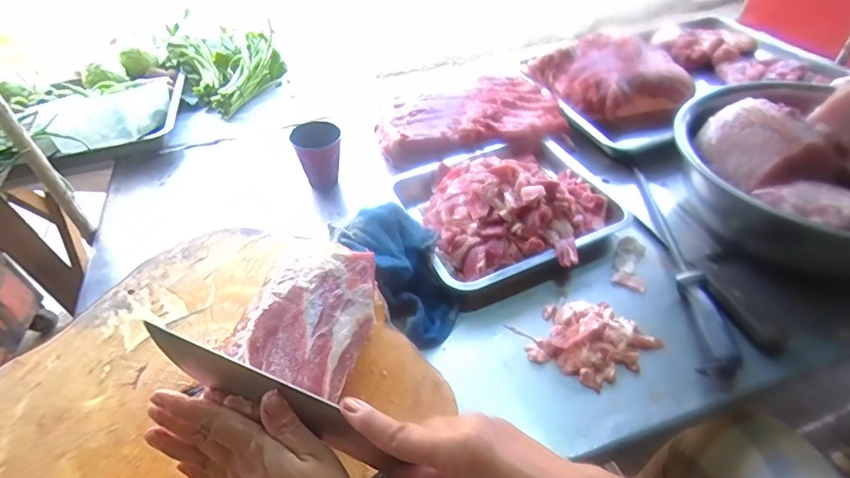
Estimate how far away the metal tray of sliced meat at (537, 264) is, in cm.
68.3
